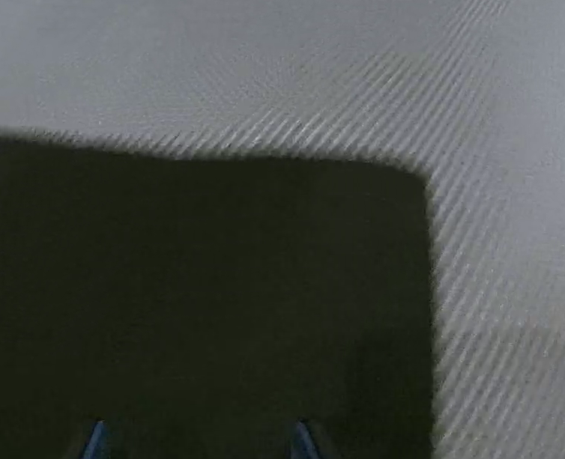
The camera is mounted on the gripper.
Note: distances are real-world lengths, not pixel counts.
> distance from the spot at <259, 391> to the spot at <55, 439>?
0.080 meters.
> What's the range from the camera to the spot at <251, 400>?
0.155 meters.
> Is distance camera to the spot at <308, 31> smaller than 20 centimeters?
No.
